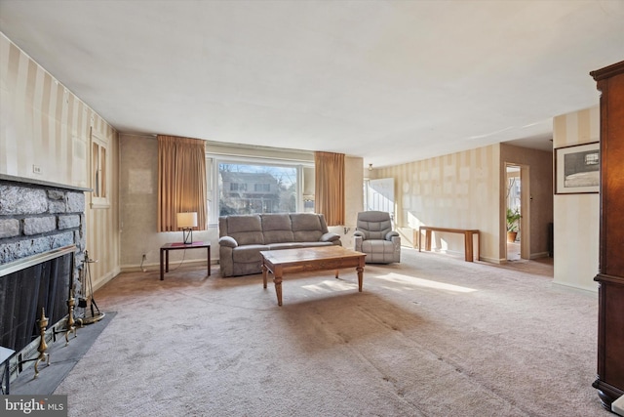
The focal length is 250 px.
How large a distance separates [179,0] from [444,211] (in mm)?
6071

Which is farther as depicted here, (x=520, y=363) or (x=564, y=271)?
(x=564, y=271)

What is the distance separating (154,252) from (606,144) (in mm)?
5462

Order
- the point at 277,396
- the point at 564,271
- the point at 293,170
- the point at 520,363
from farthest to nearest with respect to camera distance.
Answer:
the point at 293,170, the point at 564,271, the point at 520,363, the point at 277,396

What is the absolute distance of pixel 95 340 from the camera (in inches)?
80.5

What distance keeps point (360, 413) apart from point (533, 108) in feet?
12.8

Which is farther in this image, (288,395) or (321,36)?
(321,36)

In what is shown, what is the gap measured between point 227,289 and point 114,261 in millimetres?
2125

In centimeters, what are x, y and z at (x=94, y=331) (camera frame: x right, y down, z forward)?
(-187, 105, 218)

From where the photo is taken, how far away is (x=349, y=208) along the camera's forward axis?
636 centimetres

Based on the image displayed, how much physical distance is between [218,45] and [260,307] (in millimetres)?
2432

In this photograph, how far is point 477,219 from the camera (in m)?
5.23

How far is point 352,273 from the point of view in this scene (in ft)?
13.4

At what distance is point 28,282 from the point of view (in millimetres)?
1642

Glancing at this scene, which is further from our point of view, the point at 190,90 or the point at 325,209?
the point at 325,209

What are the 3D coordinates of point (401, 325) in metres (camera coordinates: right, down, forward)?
(0.79, 1.04, 2.26)

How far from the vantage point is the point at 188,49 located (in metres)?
1.98

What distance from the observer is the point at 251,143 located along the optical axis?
16.1 feet

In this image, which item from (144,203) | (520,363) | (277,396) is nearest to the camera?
(277,396)

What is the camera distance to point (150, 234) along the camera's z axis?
4434 mm

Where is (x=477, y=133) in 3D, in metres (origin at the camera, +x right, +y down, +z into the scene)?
(2.77, -1.26, 4.25)

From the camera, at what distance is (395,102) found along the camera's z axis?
2990mm

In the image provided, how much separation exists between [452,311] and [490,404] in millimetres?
1307
